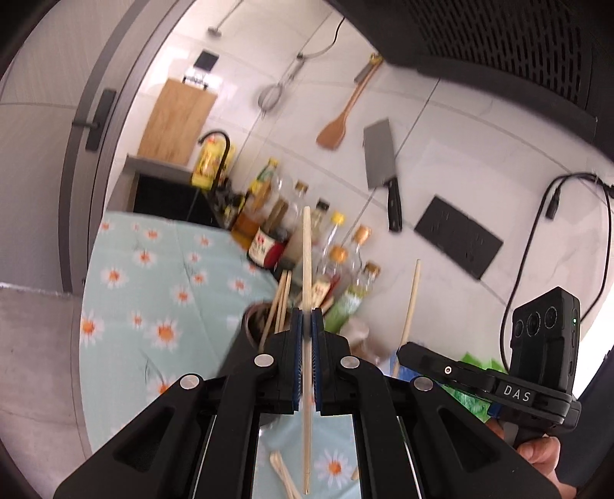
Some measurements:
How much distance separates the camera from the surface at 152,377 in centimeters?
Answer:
23.8
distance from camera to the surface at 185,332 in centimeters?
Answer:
33.8
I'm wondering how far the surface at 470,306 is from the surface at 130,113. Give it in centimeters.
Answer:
126.7
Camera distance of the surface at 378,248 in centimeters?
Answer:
50.4
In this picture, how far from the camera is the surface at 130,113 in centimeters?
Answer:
63.3
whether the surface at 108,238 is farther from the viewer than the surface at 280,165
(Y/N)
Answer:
N
